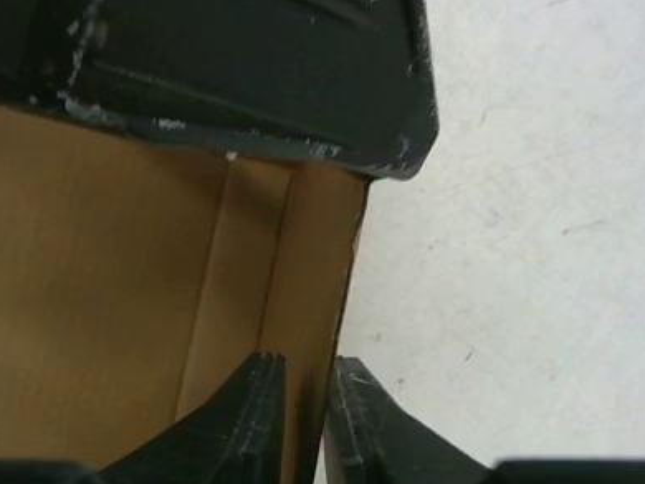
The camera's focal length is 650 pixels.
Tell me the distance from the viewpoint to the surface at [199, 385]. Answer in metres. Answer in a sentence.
Along the camera's viewing axis, the surface at [199, 385] is 0.21 metres out.
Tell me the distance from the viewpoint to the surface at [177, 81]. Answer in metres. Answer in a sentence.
Along the camera's viewing axis, the surface at [177, 81] is 0.08 metres out.
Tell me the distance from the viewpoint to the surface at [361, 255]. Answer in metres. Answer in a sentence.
Along the camera's viewing axis, the surface at [361, 255] is 0.24 metres out.
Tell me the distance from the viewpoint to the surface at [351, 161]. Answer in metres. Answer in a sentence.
Along the camera's viewing axis, the surface at [351, 161] is 0.11 metres out.
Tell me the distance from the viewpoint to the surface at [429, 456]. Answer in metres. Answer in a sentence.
Along the camera's viewing axis, the surface at [429, 456] is 0.08 metres out.
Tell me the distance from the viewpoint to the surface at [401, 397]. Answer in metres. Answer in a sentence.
Along the camera's viewing axis, the surface at [401, 397] is 0.23 metres out.
